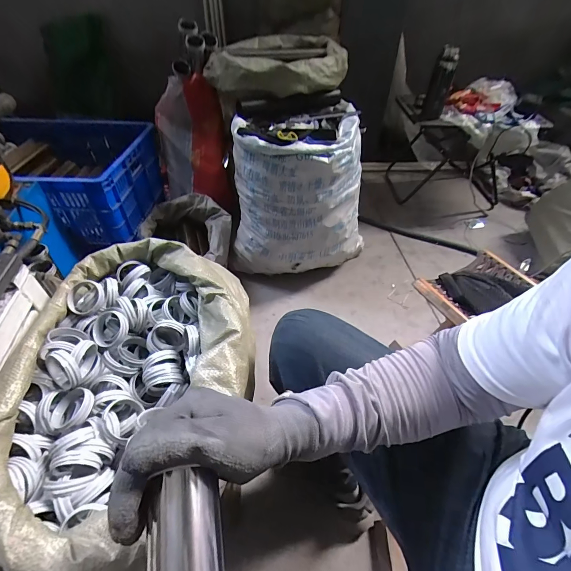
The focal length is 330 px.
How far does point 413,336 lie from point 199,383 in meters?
0.791

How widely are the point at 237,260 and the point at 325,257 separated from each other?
1.029ft

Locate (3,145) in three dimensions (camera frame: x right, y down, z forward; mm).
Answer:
(-1085, -539, 1267)

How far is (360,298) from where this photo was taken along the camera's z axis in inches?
45.69

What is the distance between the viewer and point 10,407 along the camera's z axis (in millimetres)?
416

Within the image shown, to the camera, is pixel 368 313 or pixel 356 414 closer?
pixel 356 414

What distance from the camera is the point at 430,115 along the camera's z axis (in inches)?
48.43

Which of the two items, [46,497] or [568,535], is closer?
[568,535]

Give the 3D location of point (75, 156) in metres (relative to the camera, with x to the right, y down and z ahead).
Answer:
(-0.879, -0.539, 1.376)

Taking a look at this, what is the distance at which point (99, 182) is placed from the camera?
960 millimetres

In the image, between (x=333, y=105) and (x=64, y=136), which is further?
(x=64, y=136)

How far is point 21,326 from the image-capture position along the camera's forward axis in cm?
51.3

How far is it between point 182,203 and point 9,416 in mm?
974

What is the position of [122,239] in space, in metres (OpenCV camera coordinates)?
(-0.559, -0.158, 1.126)

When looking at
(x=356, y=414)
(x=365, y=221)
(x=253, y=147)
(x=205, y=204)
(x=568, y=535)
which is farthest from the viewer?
(x=365, y=221)

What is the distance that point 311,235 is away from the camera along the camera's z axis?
104.1cm

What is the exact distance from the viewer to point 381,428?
0.327 m

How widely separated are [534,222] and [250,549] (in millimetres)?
1388

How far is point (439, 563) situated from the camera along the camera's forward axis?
34.8 cm

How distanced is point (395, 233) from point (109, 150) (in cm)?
126.1

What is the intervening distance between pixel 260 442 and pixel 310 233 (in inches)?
32.91

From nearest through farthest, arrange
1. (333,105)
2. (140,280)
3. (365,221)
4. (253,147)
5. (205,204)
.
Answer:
(140,280) → (253,147) → (333,105) → (205,204) → (365,221)

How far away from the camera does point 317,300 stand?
1154 mm
